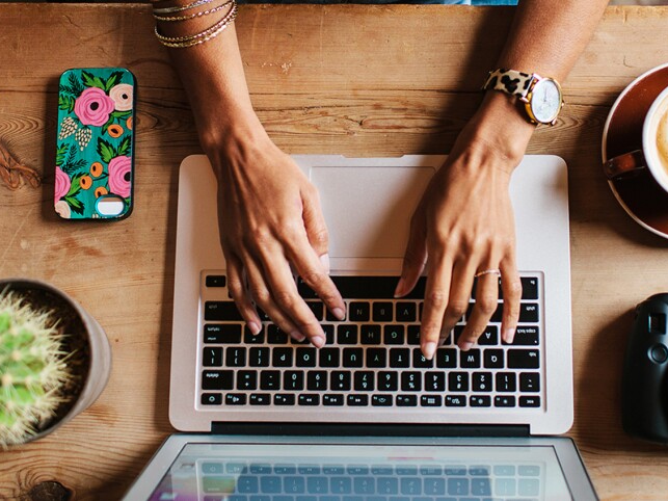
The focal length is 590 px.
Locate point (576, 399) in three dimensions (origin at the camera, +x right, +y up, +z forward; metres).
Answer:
(0.28, -0.17, 0.67)

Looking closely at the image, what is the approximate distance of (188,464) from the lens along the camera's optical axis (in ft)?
2.13

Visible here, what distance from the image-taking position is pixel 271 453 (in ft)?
2.14

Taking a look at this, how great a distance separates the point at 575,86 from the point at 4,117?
2.36 ft

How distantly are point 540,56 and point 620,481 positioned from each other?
501mm

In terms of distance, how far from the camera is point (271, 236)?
678 mm

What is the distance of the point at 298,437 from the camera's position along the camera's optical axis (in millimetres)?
673

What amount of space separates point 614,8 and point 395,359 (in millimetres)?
506

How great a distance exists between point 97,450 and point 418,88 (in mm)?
584

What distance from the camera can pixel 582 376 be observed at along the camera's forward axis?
26.5 inches

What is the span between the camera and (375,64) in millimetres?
735

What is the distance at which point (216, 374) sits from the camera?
0.70 metres

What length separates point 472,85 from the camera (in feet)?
2.37

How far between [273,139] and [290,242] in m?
0.15

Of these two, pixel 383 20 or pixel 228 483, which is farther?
pixel 383 20

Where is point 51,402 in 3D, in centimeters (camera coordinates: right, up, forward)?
(-24, -13, 52)

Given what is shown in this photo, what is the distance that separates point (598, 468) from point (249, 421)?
0.41 meters

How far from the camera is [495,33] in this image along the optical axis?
723 mm

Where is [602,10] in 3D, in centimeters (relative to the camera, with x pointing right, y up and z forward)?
(32, 28, 67)

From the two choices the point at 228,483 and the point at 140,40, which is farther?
the point at 140,40
